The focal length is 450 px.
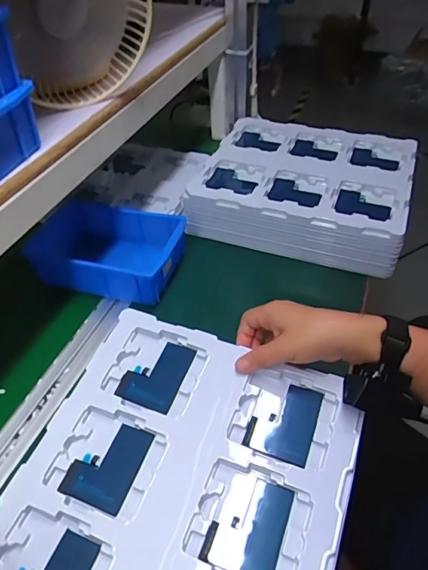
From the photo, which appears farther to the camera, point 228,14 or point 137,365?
point 228,14

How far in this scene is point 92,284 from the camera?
1.961ft

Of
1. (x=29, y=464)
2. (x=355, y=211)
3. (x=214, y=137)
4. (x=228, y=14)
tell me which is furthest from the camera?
(x=214, y=137)

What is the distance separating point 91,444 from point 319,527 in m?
0.218

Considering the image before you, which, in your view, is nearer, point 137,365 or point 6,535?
point 6,535

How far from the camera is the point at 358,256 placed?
625 mm

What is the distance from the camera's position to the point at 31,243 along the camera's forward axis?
0.610m

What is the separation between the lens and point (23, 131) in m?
0.428

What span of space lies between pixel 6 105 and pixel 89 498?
1.147ft

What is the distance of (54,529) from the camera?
0.381 meters

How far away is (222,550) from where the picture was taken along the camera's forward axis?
36.2cm

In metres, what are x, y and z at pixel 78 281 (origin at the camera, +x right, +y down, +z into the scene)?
(-0.183, -0.004, 0.601)

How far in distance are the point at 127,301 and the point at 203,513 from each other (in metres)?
0.306

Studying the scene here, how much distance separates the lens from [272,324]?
454 millimetres

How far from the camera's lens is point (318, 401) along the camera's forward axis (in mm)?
444

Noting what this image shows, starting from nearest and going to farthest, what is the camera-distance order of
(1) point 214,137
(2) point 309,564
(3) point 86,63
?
1. (2) point 309,564
2. (3) point 86,63
3. (1) point 214,137

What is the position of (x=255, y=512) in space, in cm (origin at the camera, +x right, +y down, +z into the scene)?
(3.5, 19.5, 38.0)

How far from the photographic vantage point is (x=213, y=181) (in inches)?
28.11

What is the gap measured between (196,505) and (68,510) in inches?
4.40

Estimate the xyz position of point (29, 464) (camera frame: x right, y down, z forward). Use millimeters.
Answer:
(-170, 166, 409)

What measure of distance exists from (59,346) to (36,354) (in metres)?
0.044

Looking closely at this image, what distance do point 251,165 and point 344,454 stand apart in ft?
1.576

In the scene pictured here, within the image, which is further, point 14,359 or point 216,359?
point 14,359
